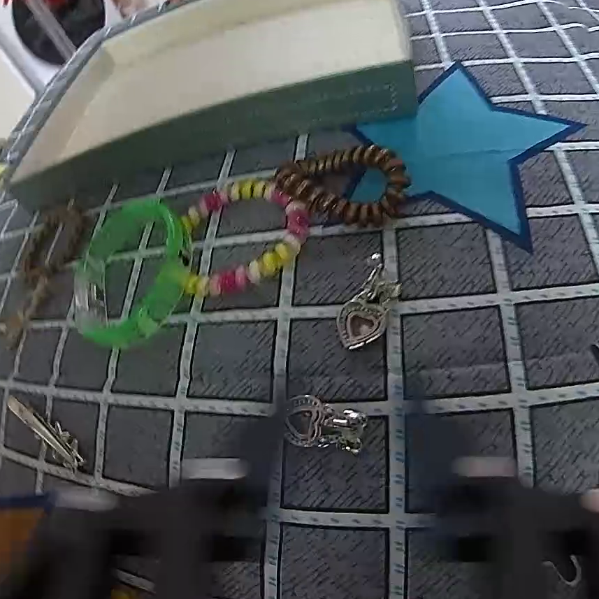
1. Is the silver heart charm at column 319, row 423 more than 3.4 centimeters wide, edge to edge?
no
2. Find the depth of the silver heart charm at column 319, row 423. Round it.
15 centimeters
